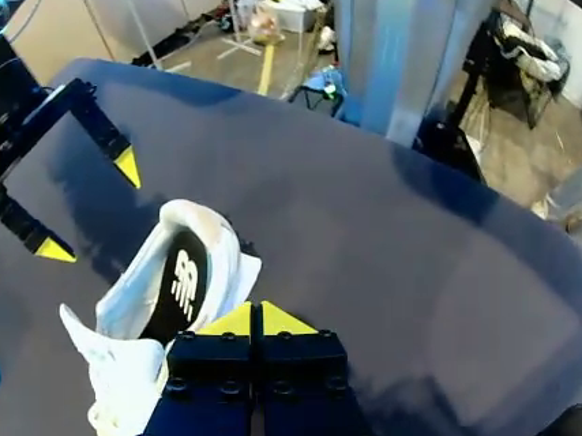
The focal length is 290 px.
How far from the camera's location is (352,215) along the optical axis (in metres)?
0.334

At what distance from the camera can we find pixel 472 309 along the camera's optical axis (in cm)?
27.1

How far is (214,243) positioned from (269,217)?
4.98 inches

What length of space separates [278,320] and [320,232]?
0.747 feet

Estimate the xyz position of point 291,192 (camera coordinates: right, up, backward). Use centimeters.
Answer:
(0.0, 3.1, -35.3)

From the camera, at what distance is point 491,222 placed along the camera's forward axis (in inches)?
12.51

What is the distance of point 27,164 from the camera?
0.415m

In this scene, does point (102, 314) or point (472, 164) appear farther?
point (472, 164)

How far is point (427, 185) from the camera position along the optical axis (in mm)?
348

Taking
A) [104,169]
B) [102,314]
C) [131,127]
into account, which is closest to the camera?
[102,314]

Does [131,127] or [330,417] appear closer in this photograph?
[330,417]

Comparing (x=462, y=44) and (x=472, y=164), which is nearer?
(x=462, y=44)

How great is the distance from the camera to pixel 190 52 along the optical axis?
192.5 centimetres

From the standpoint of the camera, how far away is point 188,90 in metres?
0.465

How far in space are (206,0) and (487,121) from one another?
2.488 meters

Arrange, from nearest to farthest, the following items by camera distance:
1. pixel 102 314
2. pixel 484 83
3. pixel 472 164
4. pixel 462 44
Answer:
pixel 102 314, pixel 462 44, pixel 472 164, pixel 484 83

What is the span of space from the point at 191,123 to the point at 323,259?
29.6cm

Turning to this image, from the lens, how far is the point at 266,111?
0.423 meters

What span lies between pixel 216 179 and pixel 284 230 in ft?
0.387

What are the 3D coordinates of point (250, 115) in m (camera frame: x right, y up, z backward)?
(-0.061, 0.158, -0.422)

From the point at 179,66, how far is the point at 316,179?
2020 millimetres

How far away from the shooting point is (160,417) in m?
0.055

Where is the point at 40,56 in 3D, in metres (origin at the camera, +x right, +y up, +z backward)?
(-1.596, 1.020, -1.096)
